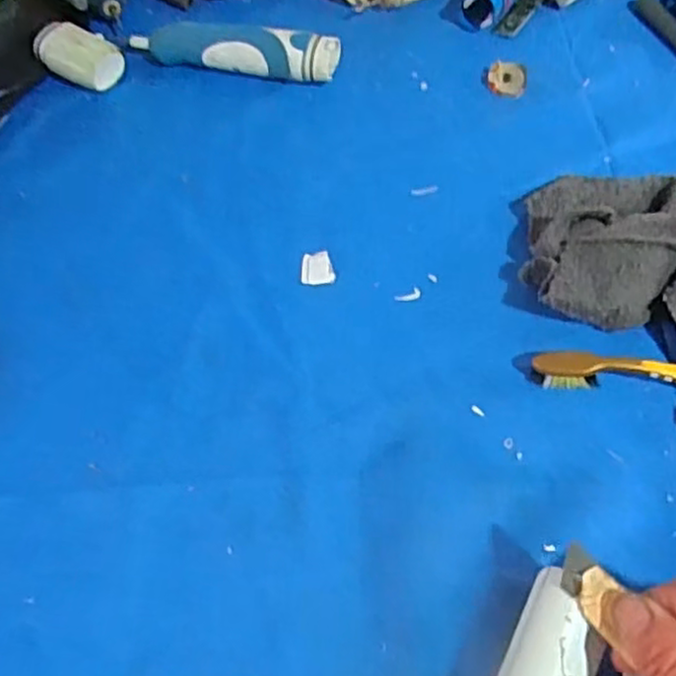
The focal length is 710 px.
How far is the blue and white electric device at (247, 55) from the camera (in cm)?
48.2
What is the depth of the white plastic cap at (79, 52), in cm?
48.4
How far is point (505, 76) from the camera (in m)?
0.469
